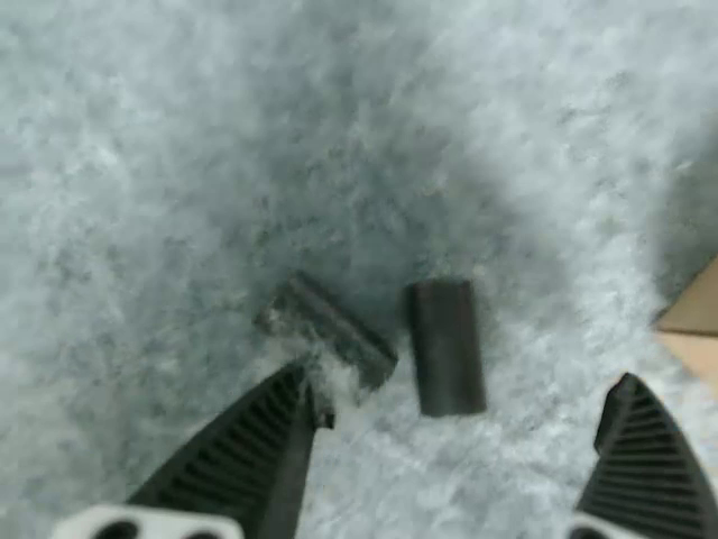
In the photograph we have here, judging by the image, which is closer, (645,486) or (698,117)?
(645,486)

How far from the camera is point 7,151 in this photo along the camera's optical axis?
0.123 metres

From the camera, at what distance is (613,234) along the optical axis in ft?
0.448

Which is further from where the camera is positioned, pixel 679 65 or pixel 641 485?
pixel 679 65

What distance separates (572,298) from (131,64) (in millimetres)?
128

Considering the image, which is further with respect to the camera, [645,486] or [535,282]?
[535,282]

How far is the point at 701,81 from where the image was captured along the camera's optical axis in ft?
0.448

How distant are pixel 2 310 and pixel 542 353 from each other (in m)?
0.138

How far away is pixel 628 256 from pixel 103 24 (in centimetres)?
14.7

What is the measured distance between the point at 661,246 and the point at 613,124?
36mm

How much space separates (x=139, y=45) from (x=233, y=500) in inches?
4.25

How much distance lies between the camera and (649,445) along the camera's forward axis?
0.314 feet

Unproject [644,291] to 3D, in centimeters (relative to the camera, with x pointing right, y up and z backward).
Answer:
(7.4, -0.6, -13.8)

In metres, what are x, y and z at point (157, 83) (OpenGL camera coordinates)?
(-0.053, 0.046, -0.126)

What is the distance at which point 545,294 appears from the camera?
0.136 meters

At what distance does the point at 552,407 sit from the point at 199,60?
12.9cm

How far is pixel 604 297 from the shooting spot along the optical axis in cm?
13.7

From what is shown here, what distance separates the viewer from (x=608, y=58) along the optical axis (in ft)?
0.440

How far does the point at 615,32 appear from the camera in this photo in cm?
13.4

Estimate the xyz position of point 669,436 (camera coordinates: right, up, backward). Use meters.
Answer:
(0.057, -0.032, -0.097)

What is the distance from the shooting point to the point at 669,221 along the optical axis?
13.8 centimetres
